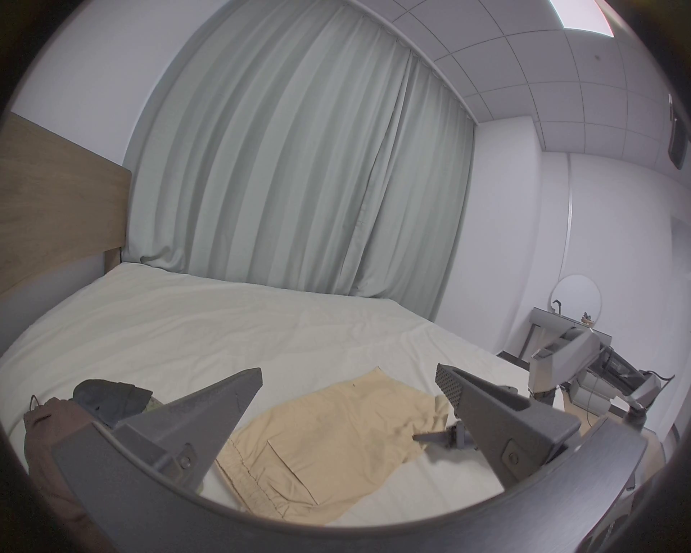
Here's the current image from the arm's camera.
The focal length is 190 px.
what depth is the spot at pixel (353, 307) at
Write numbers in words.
One hundred seventeen centimetres
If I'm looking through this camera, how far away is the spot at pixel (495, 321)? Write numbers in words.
One hundred sixty-three centimetres
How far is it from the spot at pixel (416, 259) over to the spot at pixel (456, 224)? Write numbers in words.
Seventy-three centimetres
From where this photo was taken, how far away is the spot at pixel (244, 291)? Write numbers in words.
Eighty-nine centimetres
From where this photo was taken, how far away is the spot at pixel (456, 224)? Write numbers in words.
One hundred eighty-nine centimetres
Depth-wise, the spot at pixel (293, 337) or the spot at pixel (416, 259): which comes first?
The spot at pixel (293, 337)
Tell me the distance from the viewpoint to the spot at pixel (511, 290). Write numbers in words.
One hundred fifty-seven centimetres
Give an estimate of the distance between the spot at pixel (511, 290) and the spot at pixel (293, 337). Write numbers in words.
Two hundred sixteen centimetres
